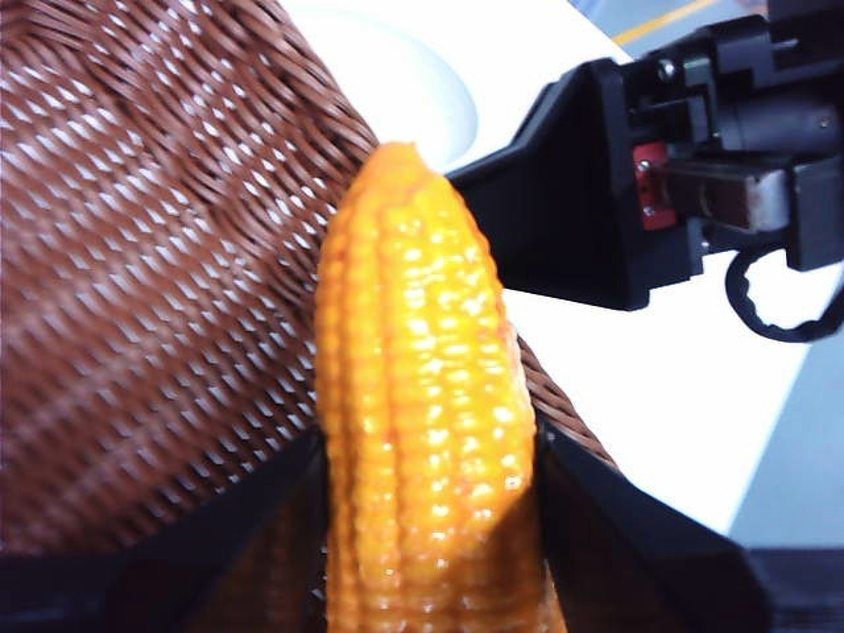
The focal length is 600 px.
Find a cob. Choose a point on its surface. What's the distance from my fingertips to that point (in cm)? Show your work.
Where the fingertips would meet: pixel (431, 438), depth ≈ 13.3 cm
Cob: pixel (423, 421), depth ≈ 11.4 cm
Ahead = object depth - fingertip depth = 11.4 - 13.3 = -1.9 cm
Right of the fingertips ≈ -0.1 cm
Down from the fingertips ≈ -0.7 cm
Distance = sqrt(ahead^2 + right^2 + down^2) = sqrt((-1.9)^2 + (-0.1)^2 + (-0.7)^2) = 2.0 cm
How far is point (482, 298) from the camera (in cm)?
12.5
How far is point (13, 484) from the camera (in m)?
0.184
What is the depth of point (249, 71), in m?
0.233
